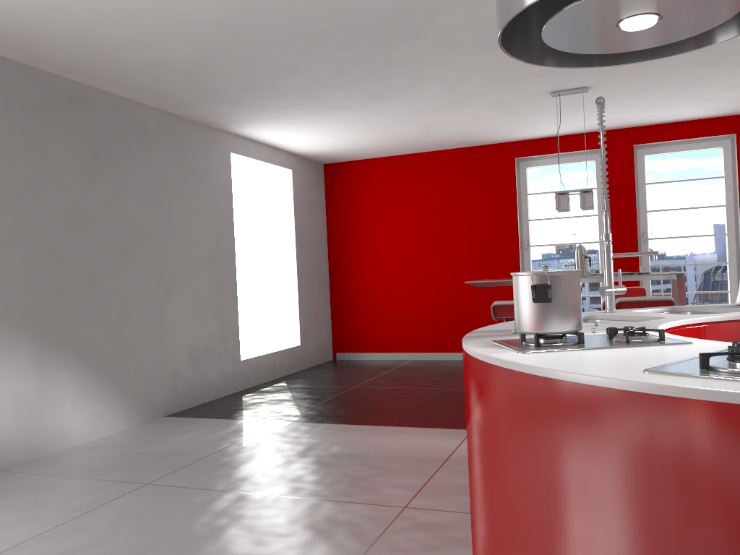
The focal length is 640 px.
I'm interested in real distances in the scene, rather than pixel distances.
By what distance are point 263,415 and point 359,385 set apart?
1412 mm

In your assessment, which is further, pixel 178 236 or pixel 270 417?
pixel 178 236

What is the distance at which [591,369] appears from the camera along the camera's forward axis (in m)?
1.31

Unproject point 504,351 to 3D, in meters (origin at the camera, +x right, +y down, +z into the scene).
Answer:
(0.35, 0.19, 1.66)

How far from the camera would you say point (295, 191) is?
7734mm

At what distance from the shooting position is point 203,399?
586cm

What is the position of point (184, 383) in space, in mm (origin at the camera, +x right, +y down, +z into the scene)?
(-1624, 928, 5615)

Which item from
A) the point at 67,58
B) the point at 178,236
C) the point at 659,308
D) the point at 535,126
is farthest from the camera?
the point at 535,126

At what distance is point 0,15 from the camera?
3477mm

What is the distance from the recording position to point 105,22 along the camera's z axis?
363cm

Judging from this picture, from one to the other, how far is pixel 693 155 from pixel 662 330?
6205 millimetres

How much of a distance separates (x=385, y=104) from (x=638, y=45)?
4156 millimetres

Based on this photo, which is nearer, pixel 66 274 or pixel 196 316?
pixel 66 274

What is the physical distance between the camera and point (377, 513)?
9.66ft

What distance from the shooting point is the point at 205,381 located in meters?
5.90

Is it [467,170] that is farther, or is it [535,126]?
[467,170]

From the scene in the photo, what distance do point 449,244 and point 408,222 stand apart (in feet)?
1.97

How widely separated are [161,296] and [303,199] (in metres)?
2.93

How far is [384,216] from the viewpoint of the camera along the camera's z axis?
26.9 ft

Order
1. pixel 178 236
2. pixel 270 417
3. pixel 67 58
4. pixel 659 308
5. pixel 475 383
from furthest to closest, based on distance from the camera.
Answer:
pixel 178 236
pixel 270 417
pixel 67 58
pixel 659 308
pixel 475 383

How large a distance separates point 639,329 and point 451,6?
8.46 feet

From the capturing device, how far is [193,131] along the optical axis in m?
5.89

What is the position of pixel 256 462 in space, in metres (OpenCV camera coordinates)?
(-0.68, 1.12, 3.87)
